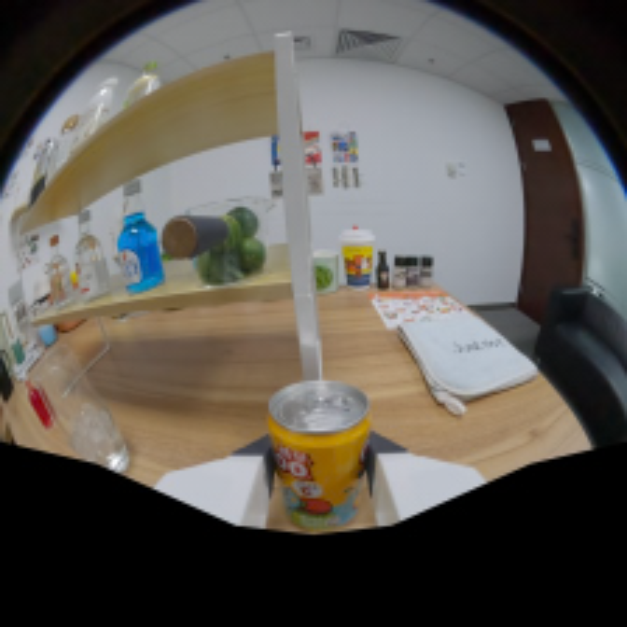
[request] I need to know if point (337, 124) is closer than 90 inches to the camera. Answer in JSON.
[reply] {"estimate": true}
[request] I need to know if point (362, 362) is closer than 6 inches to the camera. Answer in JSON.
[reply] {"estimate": false}
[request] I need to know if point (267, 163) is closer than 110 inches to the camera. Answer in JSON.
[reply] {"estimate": true}
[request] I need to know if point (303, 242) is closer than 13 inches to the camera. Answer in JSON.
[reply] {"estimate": true}
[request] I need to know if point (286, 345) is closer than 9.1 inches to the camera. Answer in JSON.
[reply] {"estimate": false}
